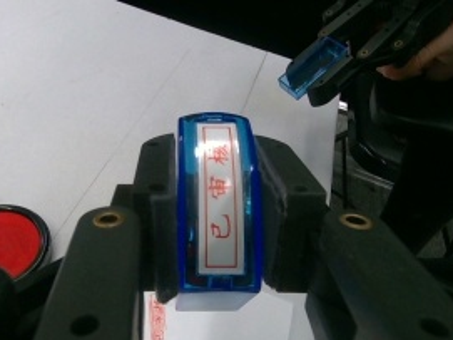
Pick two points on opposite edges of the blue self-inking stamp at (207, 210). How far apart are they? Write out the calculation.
Actual span ≈ 1.9 cm
Edge pixels: (177, 210), (259, 211)
Apparent span = √((259 − 177)² + (211 − 210)²) = 82 px
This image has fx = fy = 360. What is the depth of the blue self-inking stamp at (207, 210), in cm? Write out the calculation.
Depth = focal length × actual span / apparent span = 360 × 1.9 / 82 = 8.3 cm
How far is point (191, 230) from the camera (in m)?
0.084
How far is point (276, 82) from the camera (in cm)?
44.7
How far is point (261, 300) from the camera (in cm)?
26.3
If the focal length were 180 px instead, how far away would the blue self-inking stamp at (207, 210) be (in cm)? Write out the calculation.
Depth = focal length × actual span / apparent span = 180 × 1.9 / 82 = 4.2 cm
